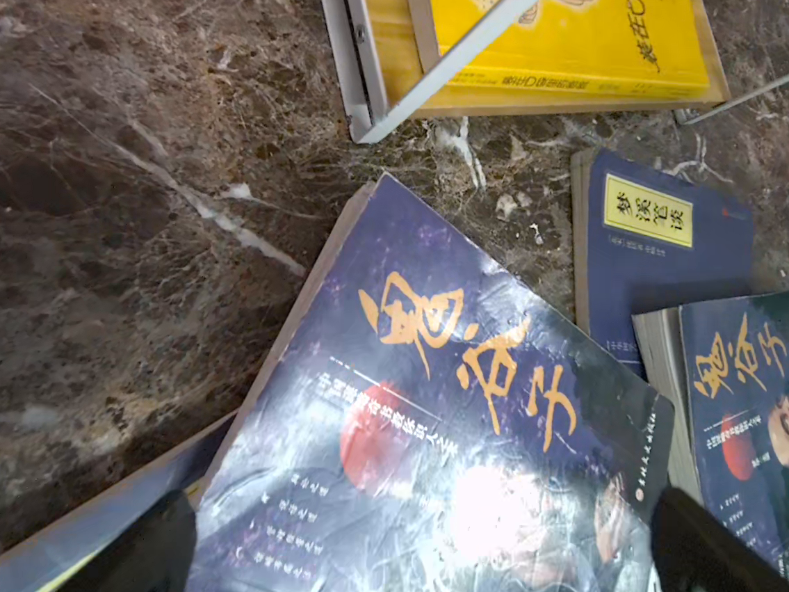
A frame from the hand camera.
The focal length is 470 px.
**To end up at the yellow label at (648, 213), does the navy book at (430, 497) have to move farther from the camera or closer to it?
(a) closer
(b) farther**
(b) farther

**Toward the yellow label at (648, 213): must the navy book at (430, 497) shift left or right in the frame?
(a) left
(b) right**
(b) right

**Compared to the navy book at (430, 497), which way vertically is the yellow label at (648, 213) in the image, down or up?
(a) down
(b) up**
(b) up

